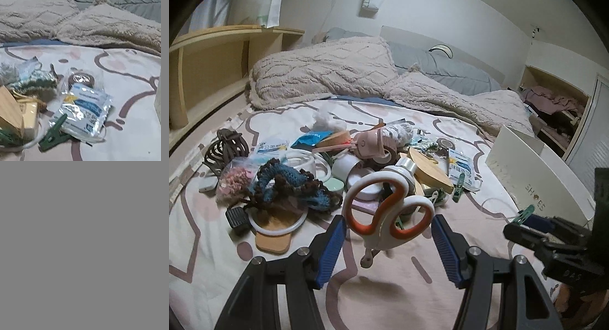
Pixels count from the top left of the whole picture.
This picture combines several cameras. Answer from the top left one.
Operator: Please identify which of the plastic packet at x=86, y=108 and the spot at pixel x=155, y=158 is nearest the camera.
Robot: the spot at pixel x=155, y=158
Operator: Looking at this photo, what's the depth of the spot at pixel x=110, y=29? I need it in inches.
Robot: 21.2in
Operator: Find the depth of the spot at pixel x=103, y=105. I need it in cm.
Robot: 27.0cm
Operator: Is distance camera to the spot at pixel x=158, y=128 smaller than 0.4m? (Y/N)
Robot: Y
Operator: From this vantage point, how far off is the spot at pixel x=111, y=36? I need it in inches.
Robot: 21.1in
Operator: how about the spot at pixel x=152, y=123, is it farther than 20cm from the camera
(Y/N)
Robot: Y
